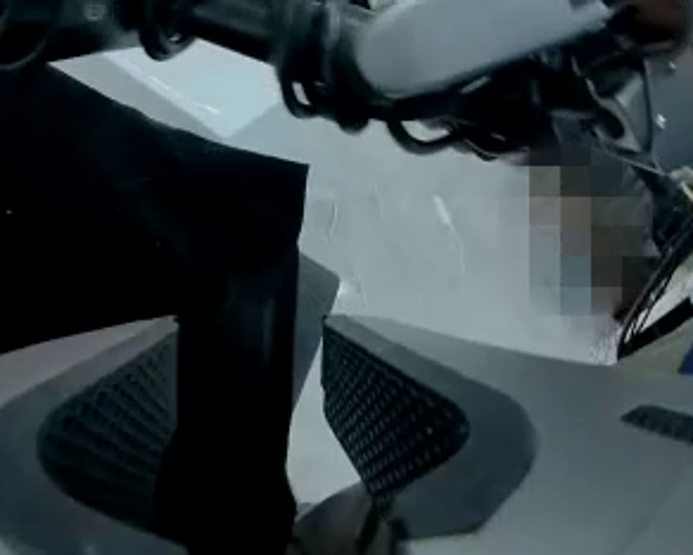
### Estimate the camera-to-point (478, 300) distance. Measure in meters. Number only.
1.74

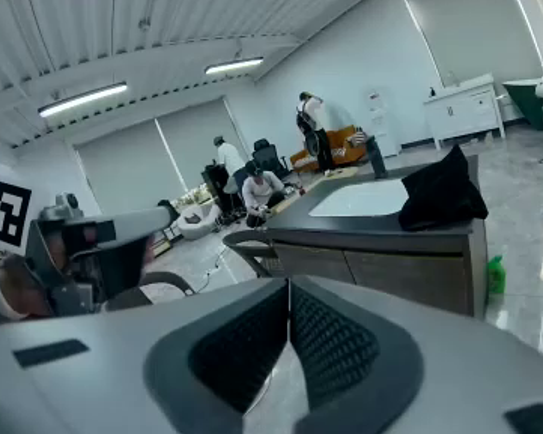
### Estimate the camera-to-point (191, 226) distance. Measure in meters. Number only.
4.27

